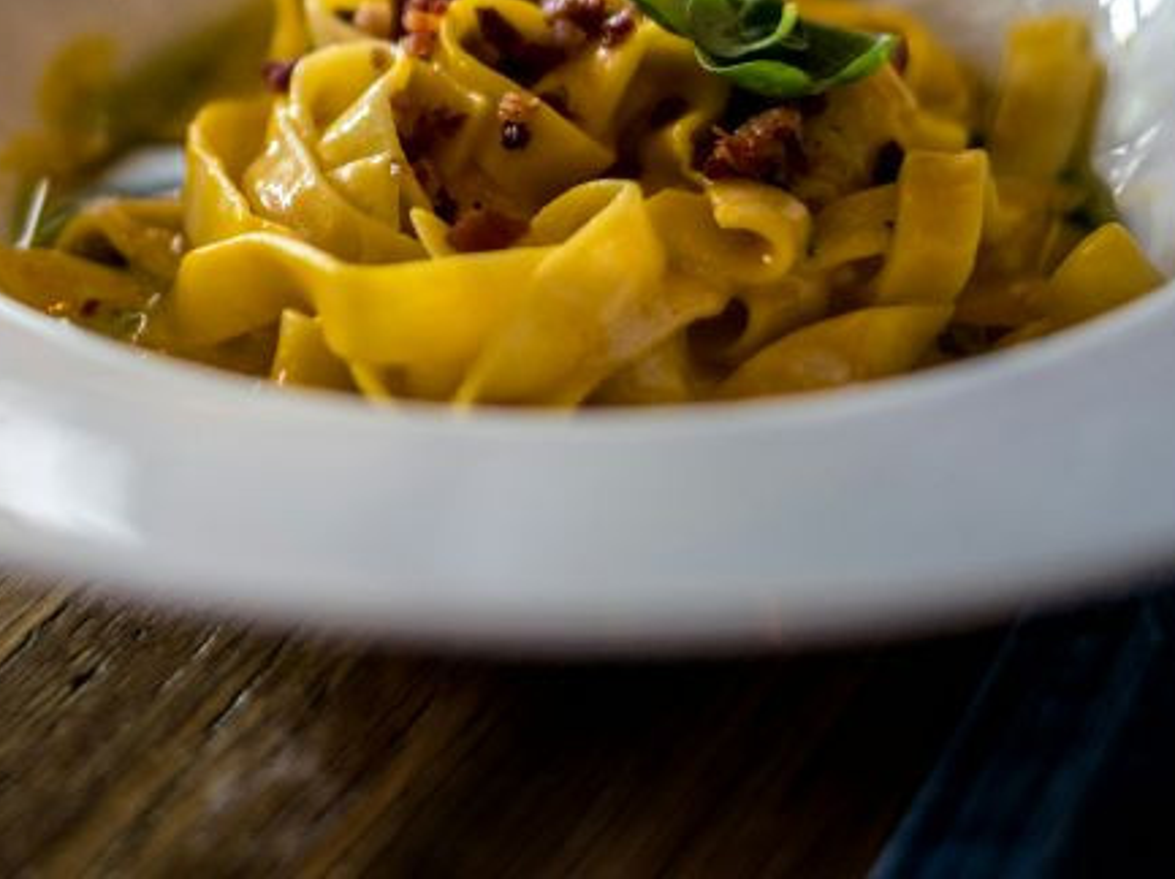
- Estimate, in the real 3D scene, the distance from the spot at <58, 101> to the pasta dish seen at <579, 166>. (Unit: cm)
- 8.7 cm.
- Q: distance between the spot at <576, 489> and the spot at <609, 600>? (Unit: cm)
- 2.1 cm.
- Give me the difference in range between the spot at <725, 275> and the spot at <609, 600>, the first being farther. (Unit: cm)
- 9.2 cm.
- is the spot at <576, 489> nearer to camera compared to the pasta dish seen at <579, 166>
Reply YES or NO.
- YES.
